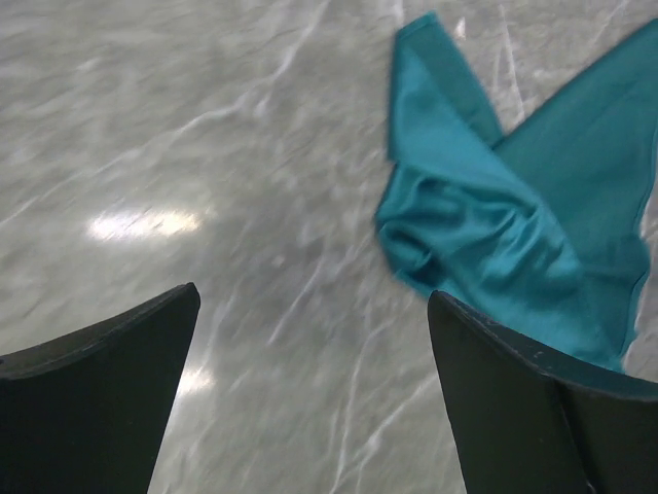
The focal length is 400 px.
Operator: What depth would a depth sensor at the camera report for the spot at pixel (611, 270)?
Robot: around 0.385 m
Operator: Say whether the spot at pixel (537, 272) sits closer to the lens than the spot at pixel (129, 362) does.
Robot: no
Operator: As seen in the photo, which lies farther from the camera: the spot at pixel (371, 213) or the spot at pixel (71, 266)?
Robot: the spot at pixel (371, 213)
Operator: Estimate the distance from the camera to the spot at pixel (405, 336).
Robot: around 0.352 m
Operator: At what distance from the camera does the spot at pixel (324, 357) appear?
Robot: around 0.335 m
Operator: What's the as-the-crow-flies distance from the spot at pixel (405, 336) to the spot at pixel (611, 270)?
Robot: around 0.216 m
